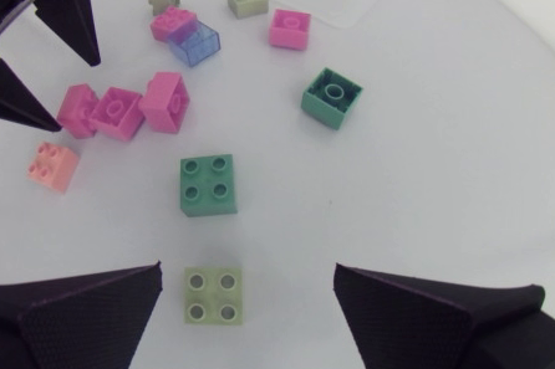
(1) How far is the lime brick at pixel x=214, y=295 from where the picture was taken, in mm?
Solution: 139 millimetres.
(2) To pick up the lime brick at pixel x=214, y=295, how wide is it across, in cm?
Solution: 3.0 centimetres.
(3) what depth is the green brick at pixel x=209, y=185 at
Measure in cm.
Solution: 15.9 centimetres.
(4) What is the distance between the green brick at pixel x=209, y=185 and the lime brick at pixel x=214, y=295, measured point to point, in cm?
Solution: 6.0 centimetres.
